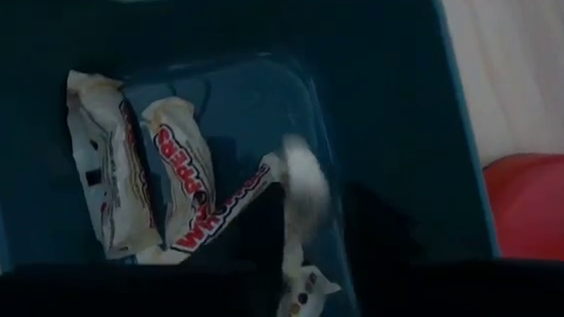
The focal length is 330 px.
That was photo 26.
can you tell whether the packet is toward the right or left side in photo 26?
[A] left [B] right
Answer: A
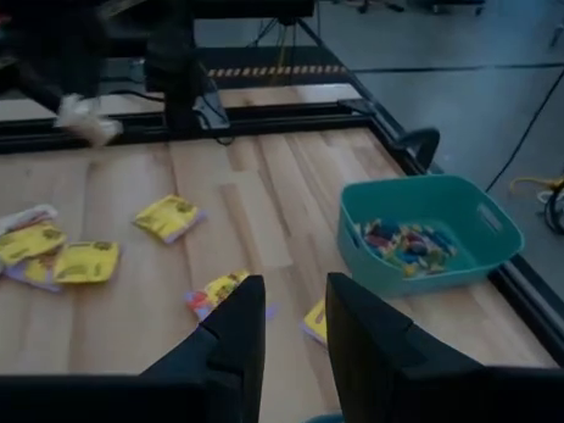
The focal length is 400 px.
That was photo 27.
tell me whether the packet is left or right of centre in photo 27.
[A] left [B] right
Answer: A
